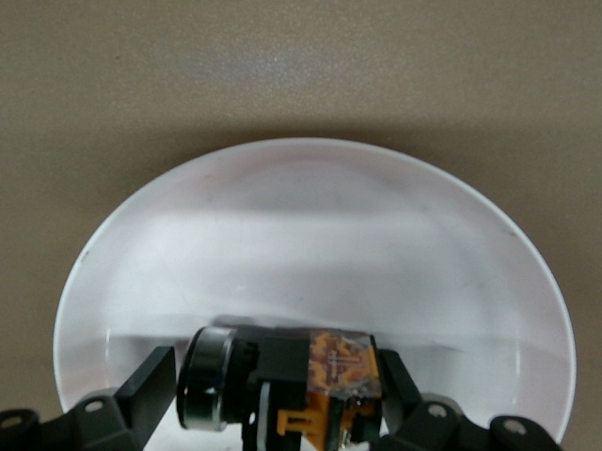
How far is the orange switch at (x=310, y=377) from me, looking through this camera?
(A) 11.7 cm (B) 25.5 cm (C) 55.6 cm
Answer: A
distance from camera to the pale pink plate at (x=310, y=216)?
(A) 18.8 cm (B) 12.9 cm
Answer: B
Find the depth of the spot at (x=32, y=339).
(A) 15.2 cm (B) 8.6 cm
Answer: A
